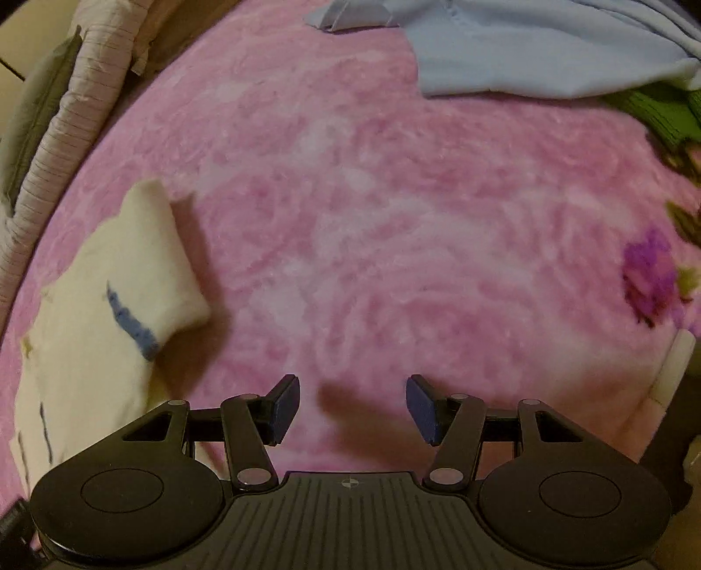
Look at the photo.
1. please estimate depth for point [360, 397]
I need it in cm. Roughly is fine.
I'd estimate 17 cm.
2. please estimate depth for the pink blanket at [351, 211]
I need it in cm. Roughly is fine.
I'd estimate 20 cm.
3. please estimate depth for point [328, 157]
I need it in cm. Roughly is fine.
I'd estimate 22 cm.
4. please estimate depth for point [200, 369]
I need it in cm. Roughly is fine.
I'd estimate 21 cm.
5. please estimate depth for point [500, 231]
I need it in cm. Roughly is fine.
I'd estimate 17 cm.
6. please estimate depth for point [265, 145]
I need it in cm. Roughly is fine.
I'd estimate 25 cm.
